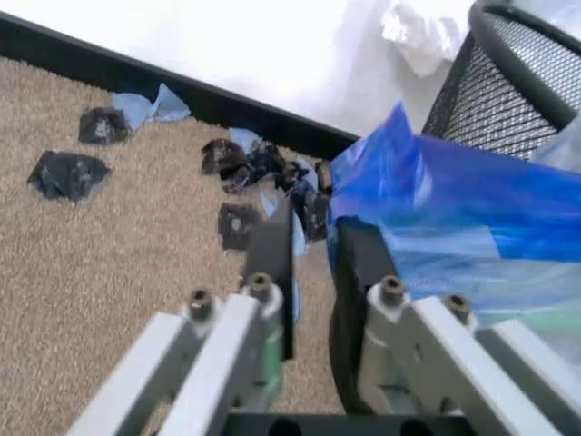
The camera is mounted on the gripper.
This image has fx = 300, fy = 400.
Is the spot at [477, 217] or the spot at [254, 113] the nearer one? the spot at [477, 217]
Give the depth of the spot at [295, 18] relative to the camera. approximately 0.400 meters
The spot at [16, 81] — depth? approximately 0.401 meters
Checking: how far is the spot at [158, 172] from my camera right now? approximately 0.400 meters
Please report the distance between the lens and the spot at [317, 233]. approximately 0.412 meters
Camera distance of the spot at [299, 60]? approximately 0.432 meters
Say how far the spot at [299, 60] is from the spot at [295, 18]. approximately 0.044 meters
